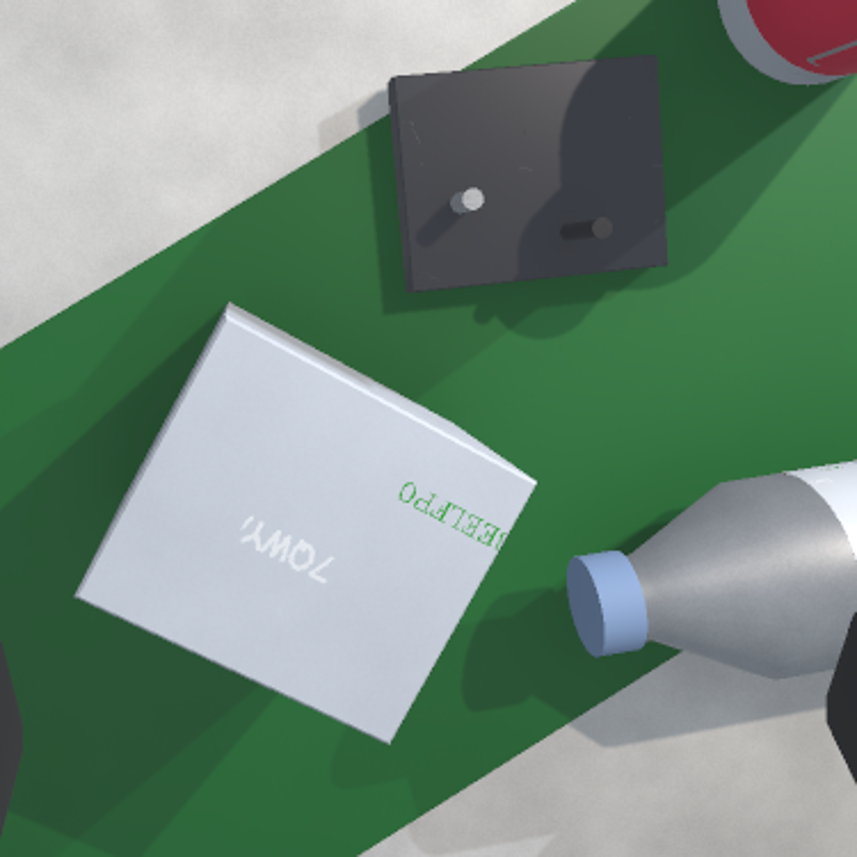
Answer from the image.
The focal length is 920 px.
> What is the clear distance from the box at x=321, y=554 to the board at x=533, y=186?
About 3.0 centimetres.
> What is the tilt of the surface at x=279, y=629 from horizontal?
About 0°.
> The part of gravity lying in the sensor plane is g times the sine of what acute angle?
About 15°.
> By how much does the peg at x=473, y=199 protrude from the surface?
About 1.5 centimetres.
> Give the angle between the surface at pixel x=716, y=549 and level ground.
About 55°.
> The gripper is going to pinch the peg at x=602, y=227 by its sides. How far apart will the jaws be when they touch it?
About 0.6 centimetres.
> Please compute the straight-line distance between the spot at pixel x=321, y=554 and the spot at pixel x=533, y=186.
About 13.8 centimetres.
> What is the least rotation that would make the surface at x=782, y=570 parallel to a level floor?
About 36°.
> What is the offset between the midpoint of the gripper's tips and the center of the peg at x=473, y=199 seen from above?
About 7.8 centimetres.
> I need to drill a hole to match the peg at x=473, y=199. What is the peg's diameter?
About 0.6 centimetres.
